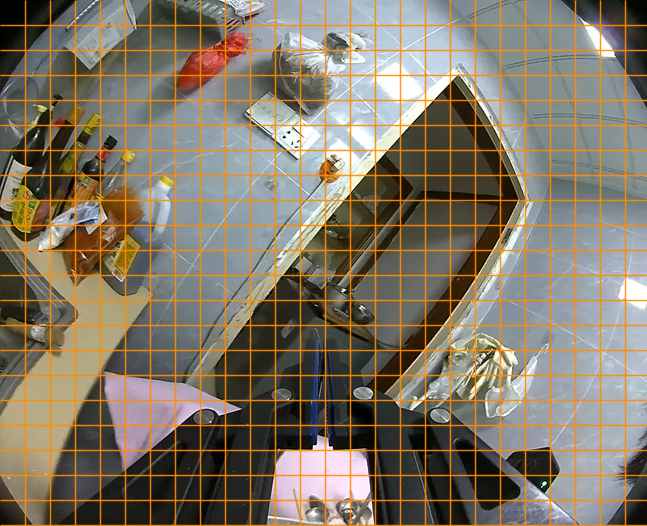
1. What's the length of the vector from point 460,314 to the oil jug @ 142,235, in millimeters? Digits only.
1070
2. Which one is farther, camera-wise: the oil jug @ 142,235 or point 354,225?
point 354,225
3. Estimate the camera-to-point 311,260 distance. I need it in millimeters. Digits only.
2070
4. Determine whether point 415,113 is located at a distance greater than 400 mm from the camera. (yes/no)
yes
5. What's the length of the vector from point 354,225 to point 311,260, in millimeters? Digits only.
475
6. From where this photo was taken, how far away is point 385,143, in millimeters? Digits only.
587
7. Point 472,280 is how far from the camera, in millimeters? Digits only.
930
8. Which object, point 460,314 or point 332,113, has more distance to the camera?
point 460,314
